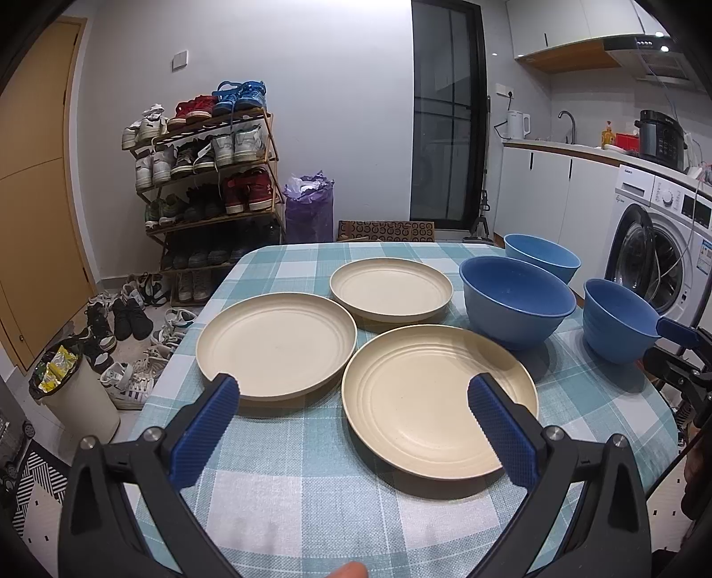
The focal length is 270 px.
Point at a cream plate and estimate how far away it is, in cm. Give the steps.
Position in the image: (386, 290)
Opposite edges: (331, 290), (452, 290)
Span in the image = 452 - 331 = 121 px
Real span ~ 19.5 cm
Distance = focal length * real span / span in the image = 270 * 19.5 / 121 = 43.5 cm
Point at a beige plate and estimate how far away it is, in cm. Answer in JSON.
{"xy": [404, 390], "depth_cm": 26.2}
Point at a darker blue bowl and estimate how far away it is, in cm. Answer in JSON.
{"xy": [515, 294], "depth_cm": 37.2}
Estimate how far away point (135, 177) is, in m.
1.097
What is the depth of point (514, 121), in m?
1.478
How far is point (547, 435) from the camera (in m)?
0.060
